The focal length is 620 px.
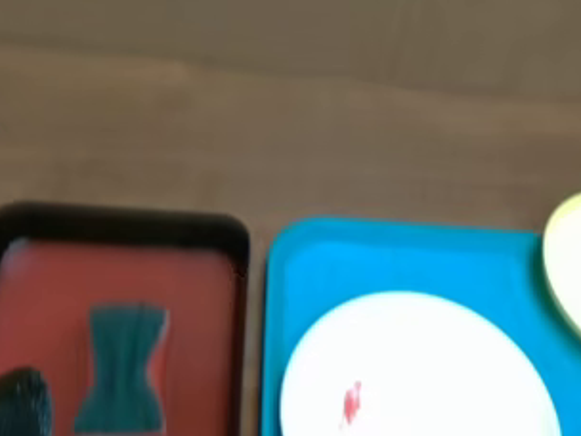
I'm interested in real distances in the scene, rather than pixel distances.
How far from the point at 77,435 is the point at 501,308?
0.319 m

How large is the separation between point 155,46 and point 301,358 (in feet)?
1.359

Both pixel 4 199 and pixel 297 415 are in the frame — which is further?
pixel 4 199

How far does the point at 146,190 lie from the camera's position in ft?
1.807

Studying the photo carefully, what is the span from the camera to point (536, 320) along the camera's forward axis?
1.605 ft

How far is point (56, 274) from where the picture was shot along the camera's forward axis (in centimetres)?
47.0

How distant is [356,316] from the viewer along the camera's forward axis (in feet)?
1.492

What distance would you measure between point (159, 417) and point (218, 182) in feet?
0.770

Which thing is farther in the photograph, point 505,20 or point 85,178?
point 505,20

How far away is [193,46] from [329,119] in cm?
17.4

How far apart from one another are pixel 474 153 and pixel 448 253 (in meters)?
0.155

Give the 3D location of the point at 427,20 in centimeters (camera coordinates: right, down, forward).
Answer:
(15.0, -21.6, 65.6)

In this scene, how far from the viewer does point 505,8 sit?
64.3 cm

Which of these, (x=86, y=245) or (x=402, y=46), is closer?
(x=86, y=245)

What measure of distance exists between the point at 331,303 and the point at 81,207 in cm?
19.9

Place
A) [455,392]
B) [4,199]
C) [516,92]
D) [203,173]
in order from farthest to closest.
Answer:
[516,92], [203,173], [4,199], [455,392]

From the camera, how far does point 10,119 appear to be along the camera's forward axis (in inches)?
23.42

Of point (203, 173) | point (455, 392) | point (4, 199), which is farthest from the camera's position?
point (203, 173)

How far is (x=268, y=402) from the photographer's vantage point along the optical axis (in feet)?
1.362

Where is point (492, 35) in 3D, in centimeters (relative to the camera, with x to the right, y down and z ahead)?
(22.7, -20.5, 66.8)

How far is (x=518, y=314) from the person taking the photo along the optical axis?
0.491 m

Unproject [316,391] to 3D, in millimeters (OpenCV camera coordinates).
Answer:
(18, 115, 423)

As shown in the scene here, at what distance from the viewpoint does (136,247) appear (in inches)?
19.40
